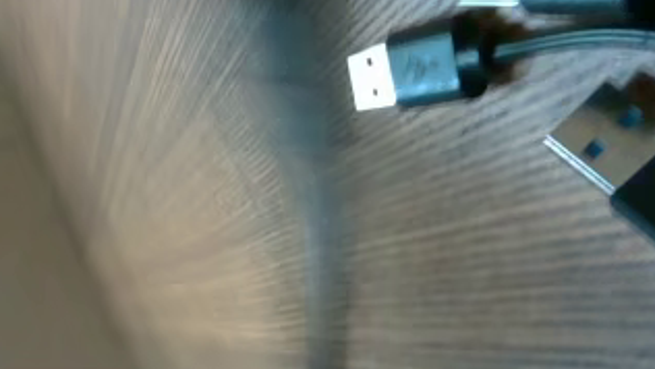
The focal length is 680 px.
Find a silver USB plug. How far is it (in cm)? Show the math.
Pixel: (608, 137)
Opposite edges: (576, 168), (642, 108)
Apparent size = √((642 - 576)² + (168 - 108)²) = 89 px
Real size ≈ 1.2 cm
Depth = focal length · real size / apparent size = 680 · 1.2 / 89 = 9.2 cm
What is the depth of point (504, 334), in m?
0.146
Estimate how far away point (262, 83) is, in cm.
19.8
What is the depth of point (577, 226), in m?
0.116
